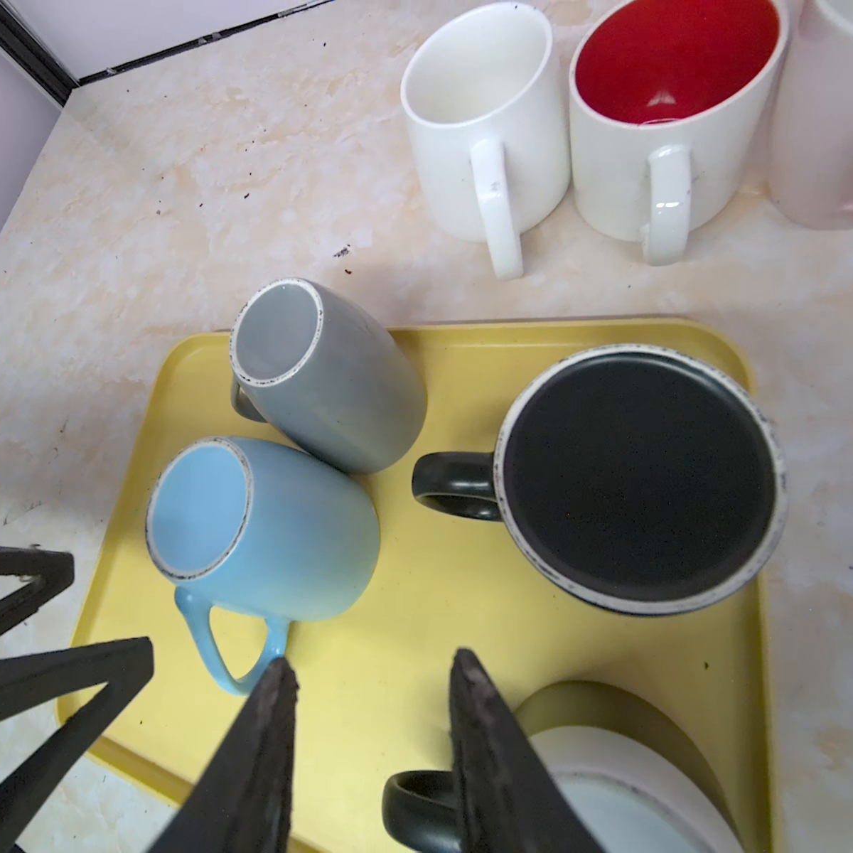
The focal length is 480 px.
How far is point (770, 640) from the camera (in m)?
0.194
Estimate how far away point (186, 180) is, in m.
0.491
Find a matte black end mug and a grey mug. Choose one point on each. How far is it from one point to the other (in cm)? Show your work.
Matte black end mug: pixel (632, 478), depth ≈ 15.0 cm
Grey mug: pixel (324, 377), depth ≈ 21.6 cm
Offset across the image ≈ 10.8 cm
Depth offset = 21.6 - 15.0 = 6.6 cm
Distance = sqrt(offset across the image^2 + depth offset^2) = sqrt(10.8^2 + 6.6^2) = 12.7 cm
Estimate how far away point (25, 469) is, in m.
0.435
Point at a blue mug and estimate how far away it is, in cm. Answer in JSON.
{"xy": [262, 525], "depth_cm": 19.9}
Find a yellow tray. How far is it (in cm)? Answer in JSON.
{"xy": [456, 591], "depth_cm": 24.9}
